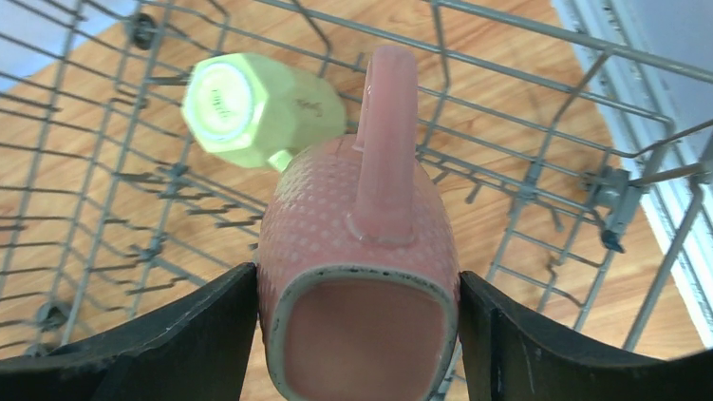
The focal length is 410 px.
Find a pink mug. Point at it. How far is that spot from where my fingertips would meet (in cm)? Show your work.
Where the fingertips would meet: pixel (356, 275), depth ≈ 14.9 cm
Pink mug: pixel (358, 261), depth ≈ 10.3 cm
Ahead = object depth − fingertip depth = 10.3 − 14.9 = -4.6 cm
Right of the fingertips ≈ 0.2 cm
Down from the fingertips ≈ -0.9 cm
Distance = √(ahead² + right² + down²) = √((-4.6)² + 0.2² + (-0.9)²) = 4.7 cm
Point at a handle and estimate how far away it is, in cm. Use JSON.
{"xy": [381, 219], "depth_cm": 10.6}
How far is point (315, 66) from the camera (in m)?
0.400
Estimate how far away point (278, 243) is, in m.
0.117
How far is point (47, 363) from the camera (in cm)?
5.9
